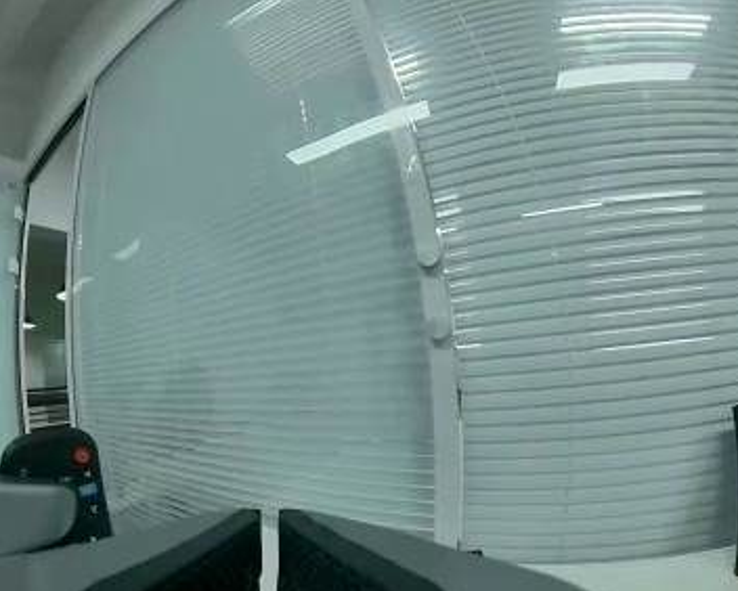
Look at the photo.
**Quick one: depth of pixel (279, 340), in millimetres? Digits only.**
529

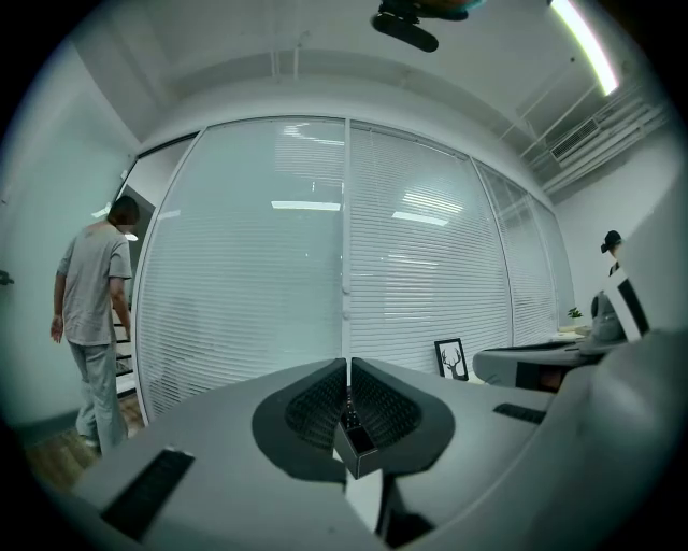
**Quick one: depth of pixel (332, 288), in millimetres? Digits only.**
663

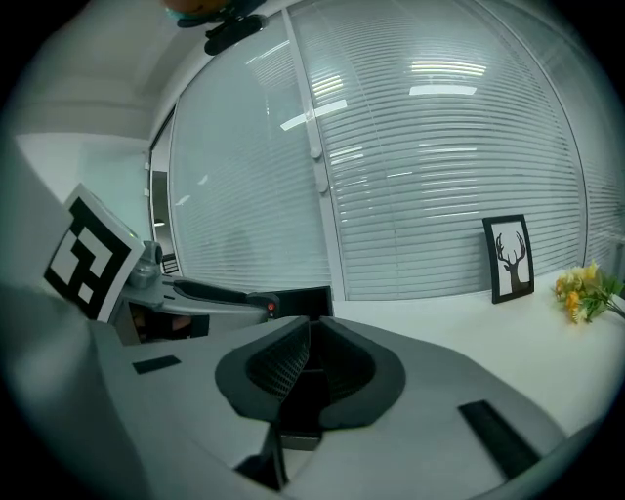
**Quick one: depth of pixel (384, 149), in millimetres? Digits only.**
324

